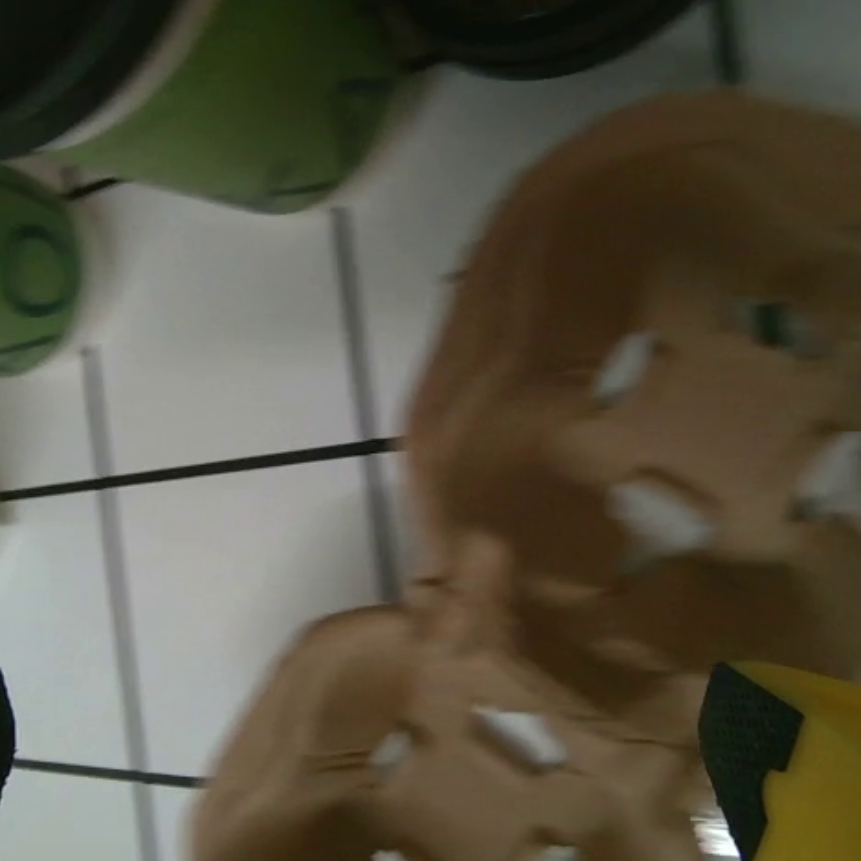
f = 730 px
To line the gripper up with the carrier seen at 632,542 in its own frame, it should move 7 cm right and 2 cm down.
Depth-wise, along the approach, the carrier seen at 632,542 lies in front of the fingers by 7 cm.
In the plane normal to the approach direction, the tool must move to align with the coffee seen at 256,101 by 2 cm left and 7 cm up.
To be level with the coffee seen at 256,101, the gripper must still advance 8 cm.
